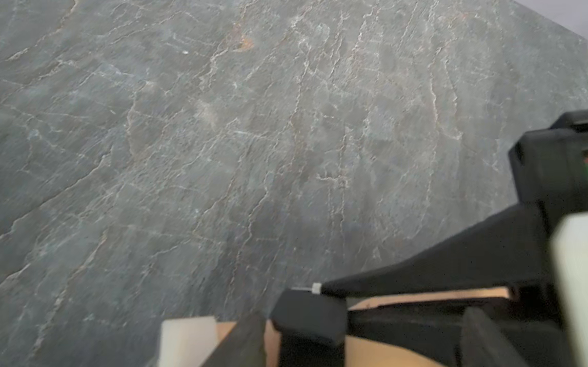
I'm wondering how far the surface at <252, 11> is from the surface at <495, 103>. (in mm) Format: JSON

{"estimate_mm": 249}

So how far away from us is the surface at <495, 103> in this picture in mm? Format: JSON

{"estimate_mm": 299}

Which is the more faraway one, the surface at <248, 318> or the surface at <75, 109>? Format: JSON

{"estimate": "surface at <75, 109>"}

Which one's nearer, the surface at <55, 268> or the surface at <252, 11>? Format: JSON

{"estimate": "surface at <55, 268>"}

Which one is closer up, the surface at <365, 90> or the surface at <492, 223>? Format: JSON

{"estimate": "surface at <492, 223>"}

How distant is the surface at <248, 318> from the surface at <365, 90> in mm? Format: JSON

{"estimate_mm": 234}

